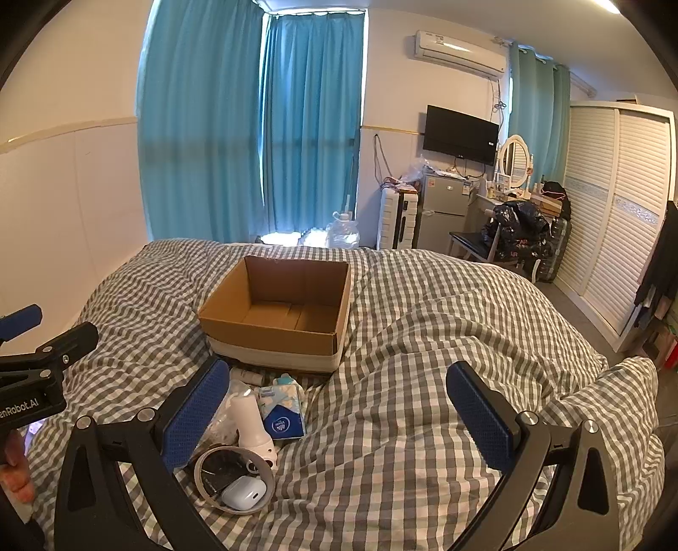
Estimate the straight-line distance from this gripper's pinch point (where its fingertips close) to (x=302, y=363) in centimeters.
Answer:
26.6

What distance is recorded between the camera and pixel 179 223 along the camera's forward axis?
1230 millimetres

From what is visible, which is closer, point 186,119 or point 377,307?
point 377,307

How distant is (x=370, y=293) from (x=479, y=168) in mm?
2283

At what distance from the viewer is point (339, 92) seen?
6.372 feet

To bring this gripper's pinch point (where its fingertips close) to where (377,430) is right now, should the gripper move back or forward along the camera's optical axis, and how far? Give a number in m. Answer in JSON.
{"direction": "forward", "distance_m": 0.112}

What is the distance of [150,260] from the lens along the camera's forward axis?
60.5 centimetres

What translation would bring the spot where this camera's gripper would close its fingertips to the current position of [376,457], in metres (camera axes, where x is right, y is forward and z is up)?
(0.033, 0.068, -0.121)

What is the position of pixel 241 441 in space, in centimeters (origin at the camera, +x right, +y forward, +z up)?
(-11.9, 26.1, -19.3)

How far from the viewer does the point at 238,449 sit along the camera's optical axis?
0.235 m

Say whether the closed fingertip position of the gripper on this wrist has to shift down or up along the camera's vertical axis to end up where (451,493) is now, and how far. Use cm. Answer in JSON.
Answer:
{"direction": "down", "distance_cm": 13.1}

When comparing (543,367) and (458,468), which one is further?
(543,367)

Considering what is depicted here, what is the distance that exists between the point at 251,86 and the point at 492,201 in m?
2.326

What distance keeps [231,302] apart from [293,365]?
179 mm

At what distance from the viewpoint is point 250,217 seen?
7.205 feet

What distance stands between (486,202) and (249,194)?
2.084 m

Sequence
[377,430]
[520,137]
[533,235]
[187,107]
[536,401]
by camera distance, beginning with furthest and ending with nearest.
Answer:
1. [520,137]
2. [533,235]
3. [187,107]
4. [536,401]
5. [377,430]

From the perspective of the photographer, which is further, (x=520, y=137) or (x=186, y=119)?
(x=520, y=137)

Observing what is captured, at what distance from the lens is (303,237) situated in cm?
218.7

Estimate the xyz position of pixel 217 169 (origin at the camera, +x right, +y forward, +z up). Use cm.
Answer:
(-82.7, 151.7, 77.8)

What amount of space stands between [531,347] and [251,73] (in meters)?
2.571

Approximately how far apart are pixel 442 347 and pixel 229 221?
1848 mm

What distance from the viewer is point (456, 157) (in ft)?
6.733

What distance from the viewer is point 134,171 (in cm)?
73.5

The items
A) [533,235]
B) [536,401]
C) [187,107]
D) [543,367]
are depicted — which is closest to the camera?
[536,401]

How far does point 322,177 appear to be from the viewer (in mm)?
2366

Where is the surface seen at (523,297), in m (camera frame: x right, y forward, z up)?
(0.410, 0.477, -0.030)
